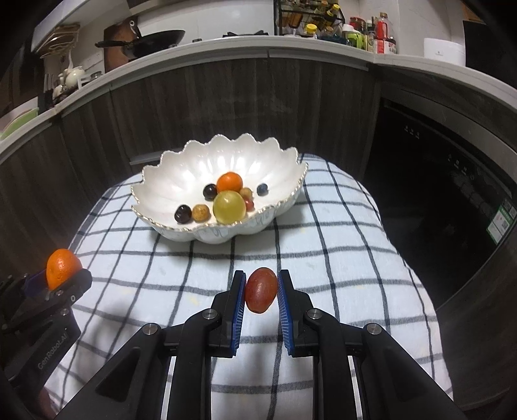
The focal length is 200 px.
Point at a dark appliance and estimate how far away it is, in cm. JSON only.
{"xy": [413, 196], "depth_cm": 46.0}
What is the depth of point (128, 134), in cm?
59.0
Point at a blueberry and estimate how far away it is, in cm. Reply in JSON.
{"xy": [262, 188], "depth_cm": 32.8}
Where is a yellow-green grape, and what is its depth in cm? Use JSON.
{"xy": [228, 209], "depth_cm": 26.2}
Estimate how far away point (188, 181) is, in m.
0.373
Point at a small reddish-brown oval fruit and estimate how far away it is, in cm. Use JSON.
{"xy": [261, 286], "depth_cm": 11.1}
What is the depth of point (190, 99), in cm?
54.5
